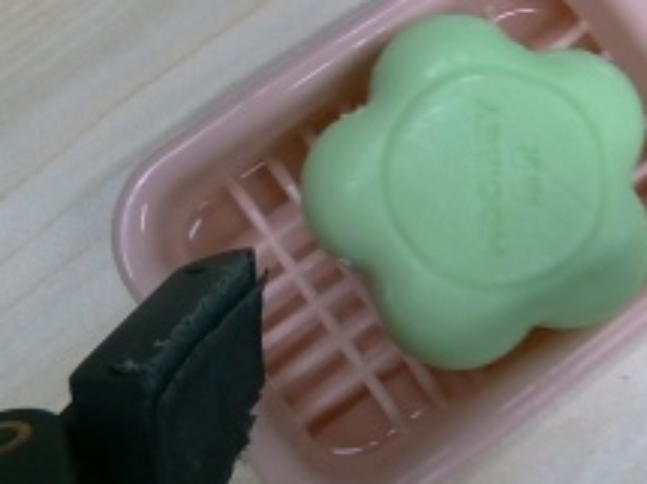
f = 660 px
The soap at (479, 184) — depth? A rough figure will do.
11 centimeters

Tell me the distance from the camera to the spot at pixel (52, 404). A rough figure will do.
16 centimeters

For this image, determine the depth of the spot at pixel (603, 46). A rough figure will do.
14 centimeters

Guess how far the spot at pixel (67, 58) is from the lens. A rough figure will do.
17 centimeters

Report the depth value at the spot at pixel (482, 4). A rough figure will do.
14 centimeters

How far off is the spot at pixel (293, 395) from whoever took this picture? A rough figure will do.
14 centimeters

